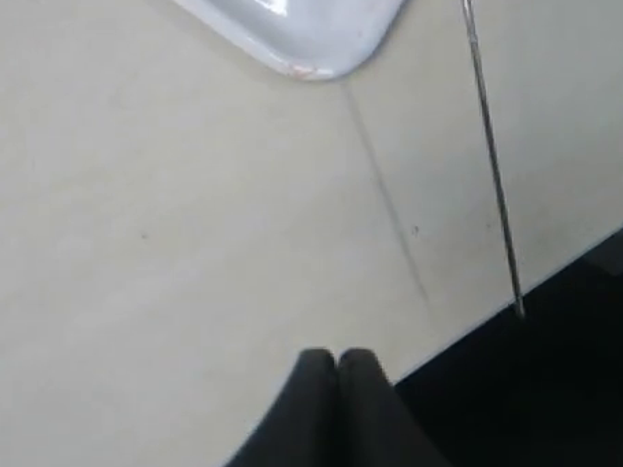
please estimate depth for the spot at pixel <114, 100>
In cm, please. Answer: 22.4
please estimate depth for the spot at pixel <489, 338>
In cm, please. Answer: 27.8
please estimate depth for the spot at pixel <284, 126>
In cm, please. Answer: 24.2
